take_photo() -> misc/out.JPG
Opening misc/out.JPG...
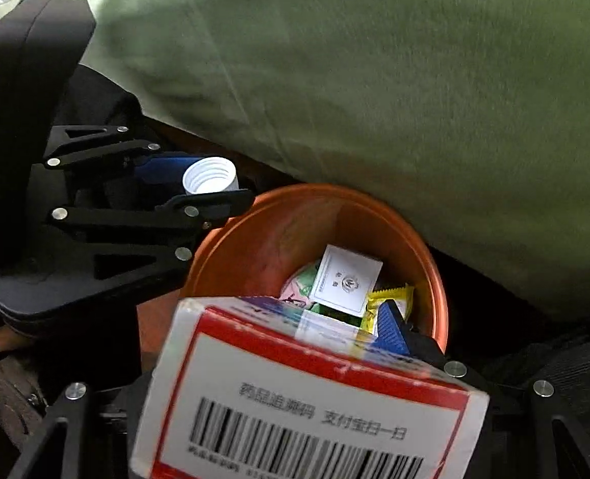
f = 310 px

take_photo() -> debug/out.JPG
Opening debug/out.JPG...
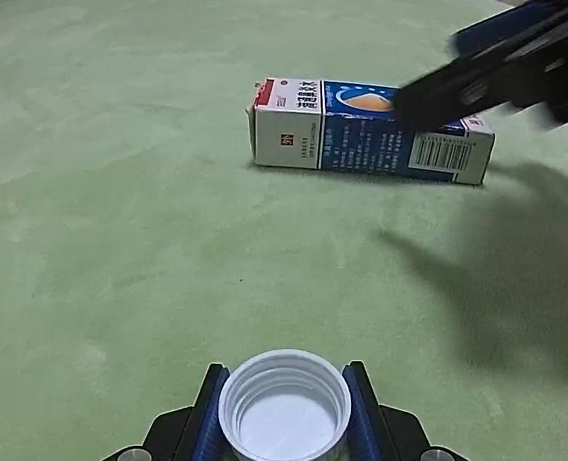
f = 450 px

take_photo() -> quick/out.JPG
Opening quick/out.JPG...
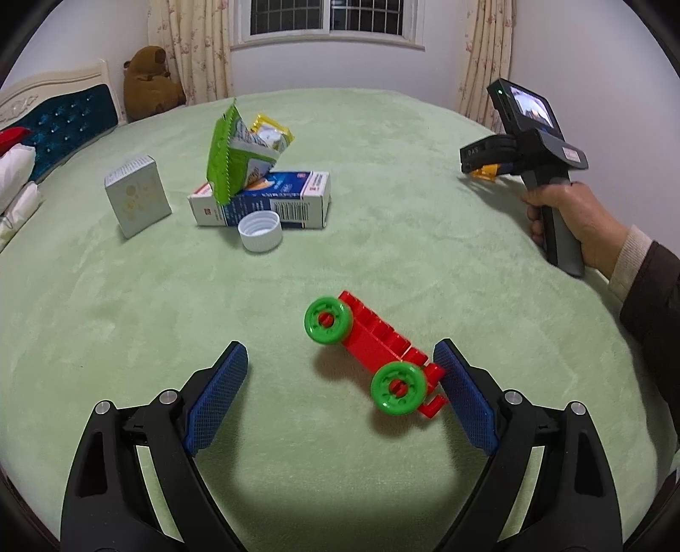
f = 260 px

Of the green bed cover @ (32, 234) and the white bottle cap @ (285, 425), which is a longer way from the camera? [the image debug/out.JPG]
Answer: The green bed cover.
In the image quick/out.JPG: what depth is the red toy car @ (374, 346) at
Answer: 3.9 inches.
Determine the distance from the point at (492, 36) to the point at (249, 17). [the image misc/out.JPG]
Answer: 3.8 inches.
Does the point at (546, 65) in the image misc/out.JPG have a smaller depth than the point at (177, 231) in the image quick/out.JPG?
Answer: Yep.
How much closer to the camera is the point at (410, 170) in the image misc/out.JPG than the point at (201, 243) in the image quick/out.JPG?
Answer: 2.0 inches.
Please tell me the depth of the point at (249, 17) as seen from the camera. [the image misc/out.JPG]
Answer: 4.2 inches.
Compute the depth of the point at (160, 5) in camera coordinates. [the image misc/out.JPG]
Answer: 4.8 inches.
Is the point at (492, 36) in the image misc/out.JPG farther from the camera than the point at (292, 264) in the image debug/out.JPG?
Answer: Nope.
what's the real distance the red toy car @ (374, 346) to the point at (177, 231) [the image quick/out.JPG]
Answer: 8.2 inches.
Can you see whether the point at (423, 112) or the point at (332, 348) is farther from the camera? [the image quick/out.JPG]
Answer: The point at (423, 112).
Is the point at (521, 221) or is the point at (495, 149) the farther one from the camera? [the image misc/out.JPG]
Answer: The point at (521, 221).
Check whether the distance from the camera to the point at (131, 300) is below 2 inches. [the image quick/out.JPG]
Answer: Nope.
